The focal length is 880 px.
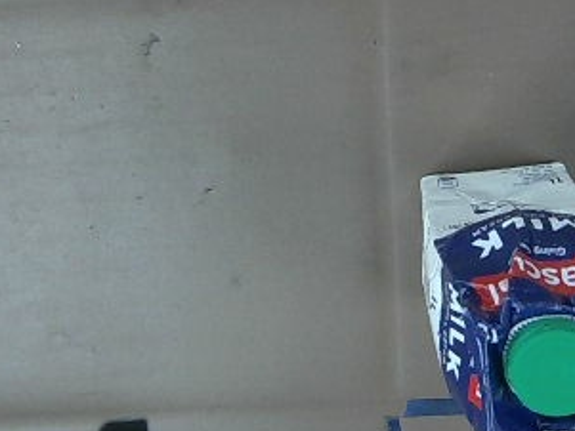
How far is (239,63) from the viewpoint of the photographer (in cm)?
46.3

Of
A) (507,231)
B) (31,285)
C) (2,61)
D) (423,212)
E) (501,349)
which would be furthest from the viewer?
(31,285)

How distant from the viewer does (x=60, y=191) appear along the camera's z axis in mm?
490

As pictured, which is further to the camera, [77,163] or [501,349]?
[77,163]

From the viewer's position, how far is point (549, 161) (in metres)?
0.46

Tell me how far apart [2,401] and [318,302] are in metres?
0.19

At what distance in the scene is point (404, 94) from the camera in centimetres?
46.0

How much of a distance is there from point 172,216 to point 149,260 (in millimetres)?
28

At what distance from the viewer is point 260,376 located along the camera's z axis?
1.670 feet

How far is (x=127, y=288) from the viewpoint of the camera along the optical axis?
50.2 centimetres

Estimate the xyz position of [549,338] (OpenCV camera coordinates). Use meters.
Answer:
(0.085, 0.040, 0.288)

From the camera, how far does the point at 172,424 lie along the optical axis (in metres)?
0.52

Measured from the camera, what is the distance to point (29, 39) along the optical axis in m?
0.47

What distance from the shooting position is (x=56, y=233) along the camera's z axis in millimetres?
496

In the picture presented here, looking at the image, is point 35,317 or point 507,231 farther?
point 35,317

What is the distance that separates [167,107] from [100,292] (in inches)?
4.36

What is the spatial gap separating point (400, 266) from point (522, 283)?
0.18m

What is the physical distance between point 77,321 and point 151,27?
16.9 centimetres

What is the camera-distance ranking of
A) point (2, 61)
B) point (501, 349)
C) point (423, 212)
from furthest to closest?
point (2, 61) > point (423, 212) > point (501, 349)

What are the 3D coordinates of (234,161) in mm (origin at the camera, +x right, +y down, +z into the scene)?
(-29, -29, 477)

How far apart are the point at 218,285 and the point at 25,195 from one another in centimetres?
11.5

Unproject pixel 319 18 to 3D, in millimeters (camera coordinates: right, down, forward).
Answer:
(17, -103, 453)

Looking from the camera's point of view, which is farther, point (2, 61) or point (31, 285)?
point (31, 285)
